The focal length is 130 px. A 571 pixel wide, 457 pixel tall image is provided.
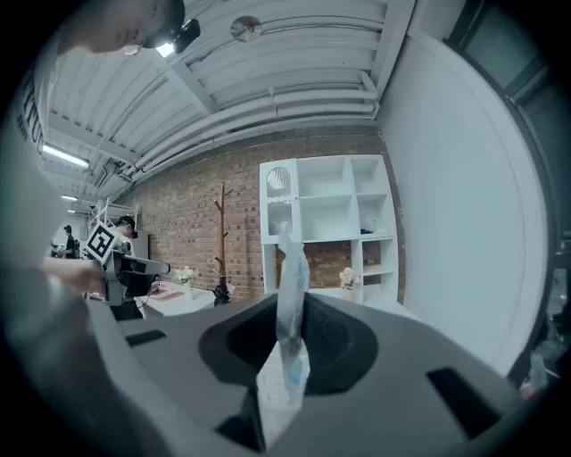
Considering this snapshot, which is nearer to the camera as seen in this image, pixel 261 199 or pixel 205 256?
pixel 261 199

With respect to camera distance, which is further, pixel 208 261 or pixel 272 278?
pixel 208 261

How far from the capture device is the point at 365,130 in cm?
125.8

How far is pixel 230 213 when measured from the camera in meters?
1.390

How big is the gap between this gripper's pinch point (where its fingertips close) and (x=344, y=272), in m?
0.920

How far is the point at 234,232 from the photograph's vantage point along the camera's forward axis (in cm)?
136.4

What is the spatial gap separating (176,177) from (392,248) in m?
2.734

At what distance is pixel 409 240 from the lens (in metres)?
1.021

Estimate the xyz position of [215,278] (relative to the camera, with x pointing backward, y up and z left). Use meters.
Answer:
(-1.356, -0.584, 0.831)

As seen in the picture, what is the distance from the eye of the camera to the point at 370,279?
3.492 feet

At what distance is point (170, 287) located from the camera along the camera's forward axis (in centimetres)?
118.8

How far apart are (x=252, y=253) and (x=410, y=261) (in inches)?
60.94

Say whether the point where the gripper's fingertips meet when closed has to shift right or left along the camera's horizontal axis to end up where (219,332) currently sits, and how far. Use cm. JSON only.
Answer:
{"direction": "left", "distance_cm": 2.5}

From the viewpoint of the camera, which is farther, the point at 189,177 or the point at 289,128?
the point at 189,177

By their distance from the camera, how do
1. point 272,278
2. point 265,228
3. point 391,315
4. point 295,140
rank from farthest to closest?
point 295,140
point 272,278
point 265,228
point 391,315

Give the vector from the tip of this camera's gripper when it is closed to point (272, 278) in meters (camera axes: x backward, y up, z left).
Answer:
(-1.001, -0.391, 0.136)

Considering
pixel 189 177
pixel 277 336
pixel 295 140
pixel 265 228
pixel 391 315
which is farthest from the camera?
pixel 189 177

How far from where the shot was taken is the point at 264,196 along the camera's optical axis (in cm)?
100.0

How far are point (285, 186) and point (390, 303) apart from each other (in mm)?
1197

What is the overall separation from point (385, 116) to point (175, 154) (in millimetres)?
2731

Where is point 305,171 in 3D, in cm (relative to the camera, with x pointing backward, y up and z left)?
(-114.9, 49.4, -14.5)

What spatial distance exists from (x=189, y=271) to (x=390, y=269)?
66.28 inches

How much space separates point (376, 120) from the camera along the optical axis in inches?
48.85

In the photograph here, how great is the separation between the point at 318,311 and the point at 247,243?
1332 millimetres

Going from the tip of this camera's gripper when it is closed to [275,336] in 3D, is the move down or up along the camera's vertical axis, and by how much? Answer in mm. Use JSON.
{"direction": "down", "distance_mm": 34}

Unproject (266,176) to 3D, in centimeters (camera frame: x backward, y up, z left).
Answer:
(-101.4, 40.0, 18.0)

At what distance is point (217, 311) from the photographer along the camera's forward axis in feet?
0.217
